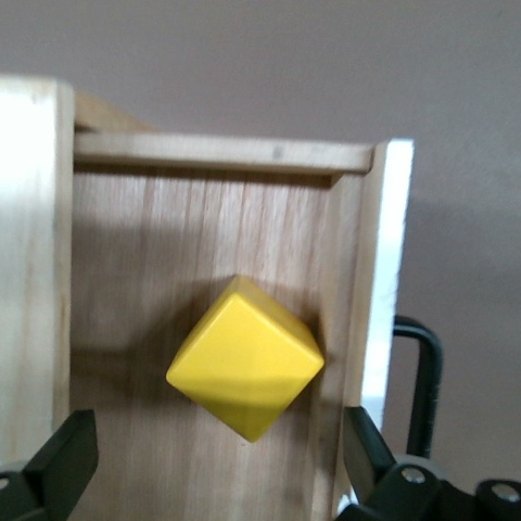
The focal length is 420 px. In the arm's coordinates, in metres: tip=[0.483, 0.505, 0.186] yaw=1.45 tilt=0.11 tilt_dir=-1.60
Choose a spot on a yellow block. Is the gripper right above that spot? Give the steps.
Yellow block: pixel (245, 358)
Where the gripper would land: (224, 404)
Error right in the image ≈ 0.010 m
Error up in the image ≈ 0.020 m
Image right, in the arm's axes = (cos(yaw), sin(yaw)) = (cos(1.45), sin(1.45)) = (0.121, 0.993)
Image up, in the arm's axes = (-sin(yaw), cos(yaw)) = (-0.993, 0.121)
Move = error right × image right + error up × image up = 0.010 × (0.121, 0.993) + 0.020 × (-0.993, 0.121) = (-0.019, 0.012) m
New position = tip + move = (0.483, 0.505) + (-0.019, 0.012) = (0.464, 0.517) m
Distance to move = √((-0.019)² + 0.012²) = 0.022 m
Lined up (within 0.02 m)? 0.022 ≥ 0.02, so no
